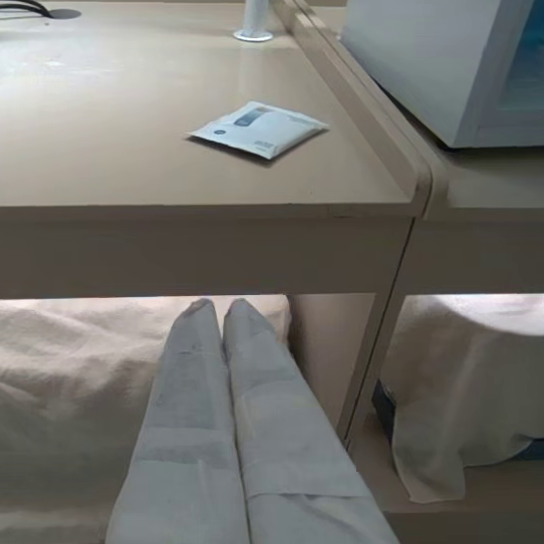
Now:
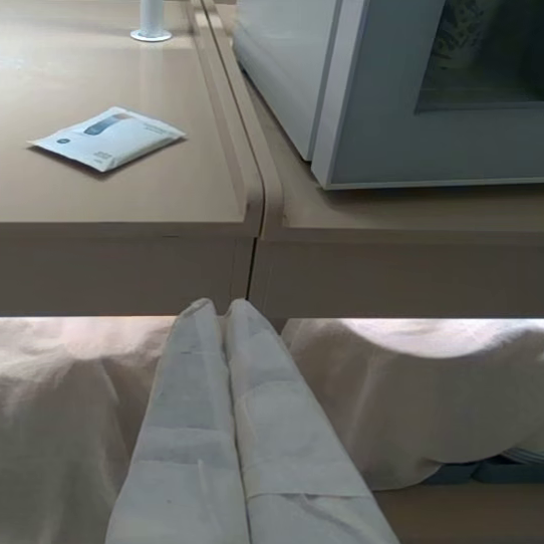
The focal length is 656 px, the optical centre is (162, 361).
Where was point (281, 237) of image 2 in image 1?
[440, 216]
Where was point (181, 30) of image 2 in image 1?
[279, 31]
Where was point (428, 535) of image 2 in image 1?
[522, 507]
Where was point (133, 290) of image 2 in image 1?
[297, 268]
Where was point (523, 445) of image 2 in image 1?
out of view
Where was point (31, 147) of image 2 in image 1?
[190, 137]
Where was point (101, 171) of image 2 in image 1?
[267, 158]
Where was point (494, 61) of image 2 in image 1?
out of view
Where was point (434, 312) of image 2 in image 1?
out of view
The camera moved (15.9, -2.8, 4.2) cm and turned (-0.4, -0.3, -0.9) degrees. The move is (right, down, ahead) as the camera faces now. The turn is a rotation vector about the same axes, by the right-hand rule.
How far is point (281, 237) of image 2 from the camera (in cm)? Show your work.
In image 1: (440, 216)
Lens distortion: small
Corrected for the turn = (440, 216) rotated by (0.4, 0.3, 0.9) degrees = (447, 215)
Shift in x = 447 - 281 = 166 px
Pixels from centre = 447 - 162 = 285 px
Depth = (focal length * move right - pixels from centre * move ahead) / shift = (656 * 15.9 - 285 * 4.2) / 166 = (10430.4 - 1197) / 166 = 9233.4 / 166 = 55.6 cm
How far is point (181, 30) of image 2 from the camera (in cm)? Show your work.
In image 1: (279, 31)
Lens distortion: small
Corrected for the turn = (279, 31) rotated by (0.4, 0.3, 0.9) degrees = (288, 27)
Shift in x = 288 - 181 = 107 px
Pixels from centre = 288 - 162 = 126 px
Depth = (focal length * move right - pixels from centre * move ahead) / shift = (656 * 15.9 - 126 * 4.2) / 107 = (10430.4 - 529.2) / 107 = 9901.2 / 107 = 92.5 cm
